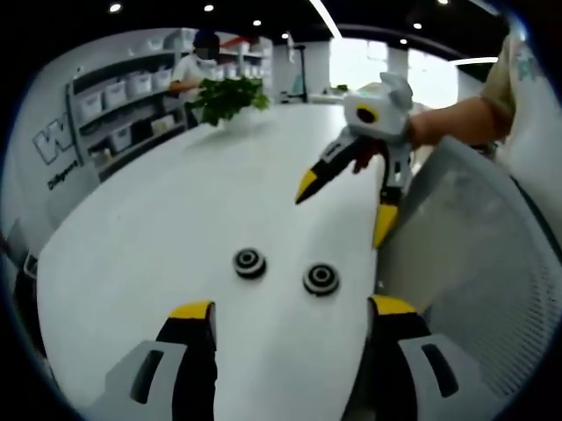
Seen from the camera, the point at (356, 114) lies at a depth of 18 centimetres.
The camera is separated from the point at (350, 156) by 23 centimetres.
From the camera's viewpoint, the farther of the point at (253, 205) and the point at (227, 131) is the point at (227, 131).
